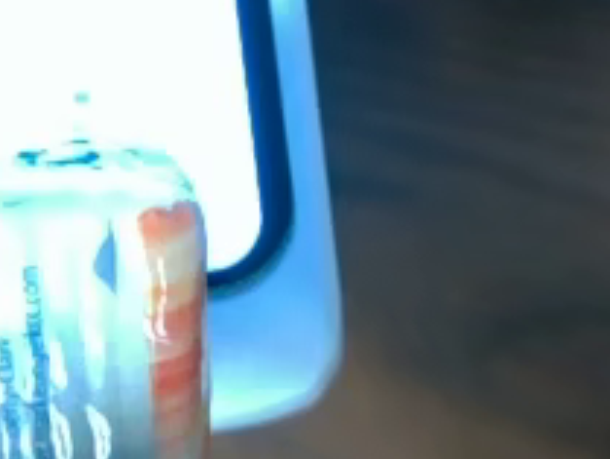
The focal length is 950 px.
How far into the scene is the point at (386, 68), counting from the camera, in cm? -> 27.2
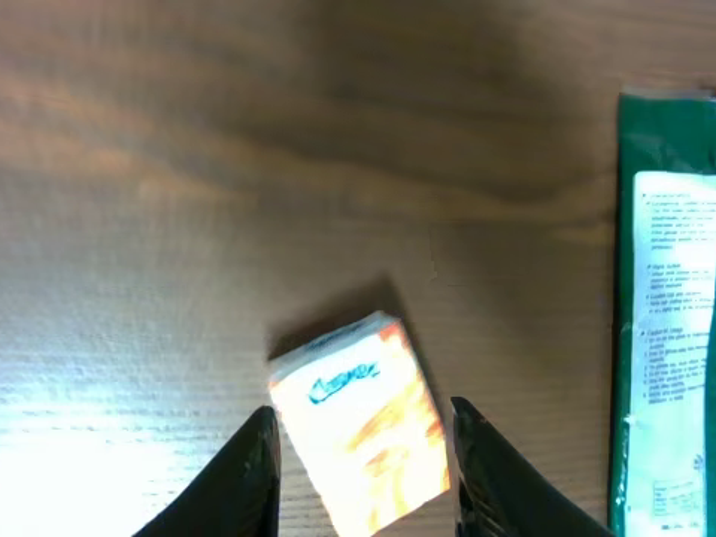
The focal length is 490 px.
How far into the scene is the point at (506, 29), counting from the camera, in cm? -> 21.9
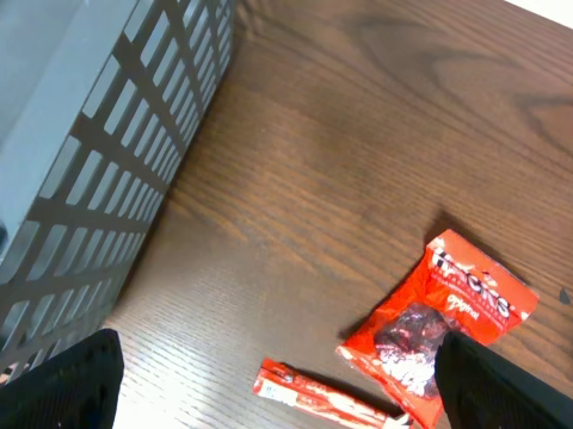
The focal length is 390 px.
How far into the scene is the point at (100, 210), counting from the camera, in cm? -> 20.5
